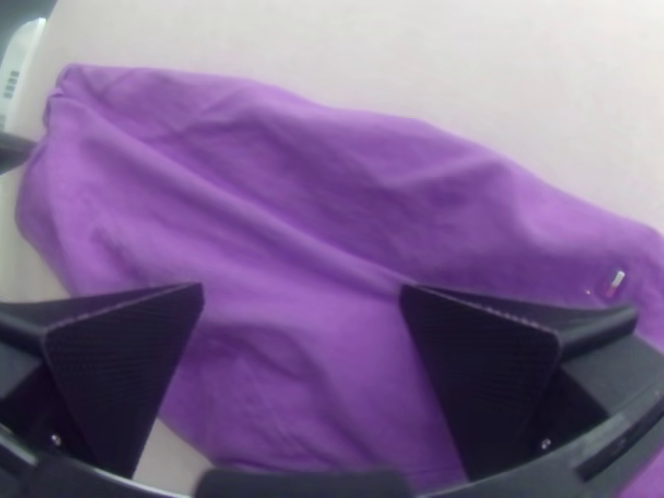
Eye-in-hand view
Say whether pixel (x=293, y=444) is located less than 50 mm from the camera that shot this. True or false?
false
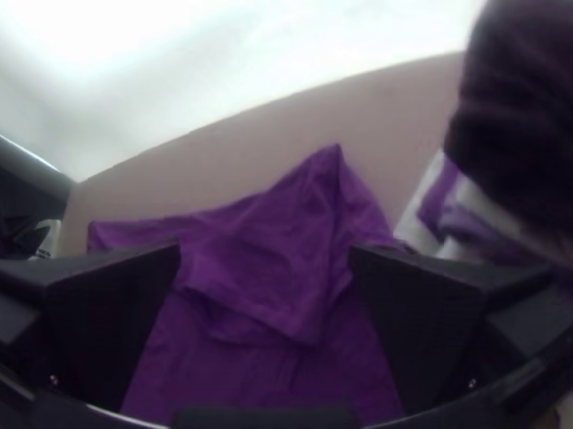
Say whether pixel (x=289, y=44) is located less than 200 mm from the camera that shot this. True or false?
false
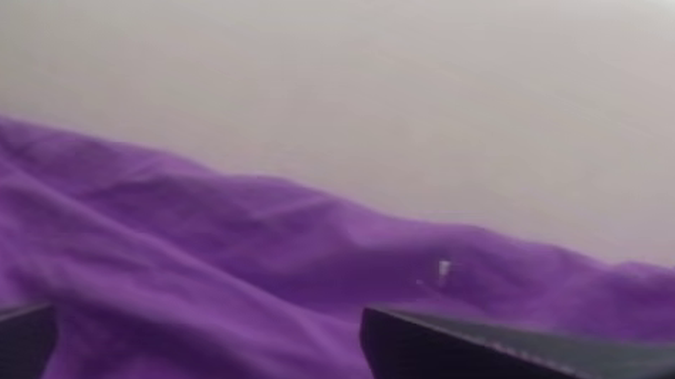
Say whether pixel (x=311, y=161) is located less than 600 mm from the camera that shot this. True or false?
true
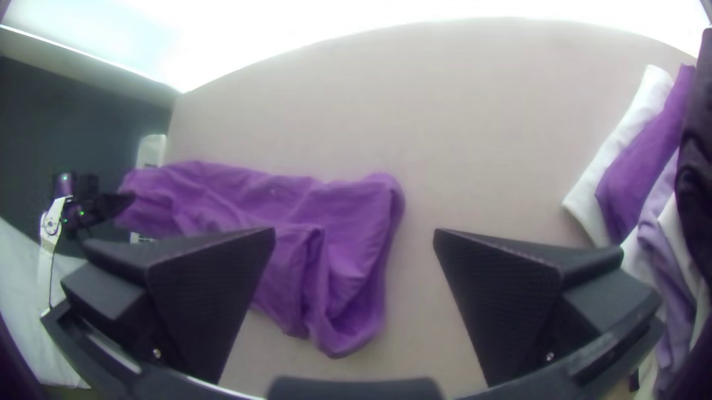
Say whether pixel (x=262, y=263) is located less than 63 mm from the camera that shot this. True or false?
false
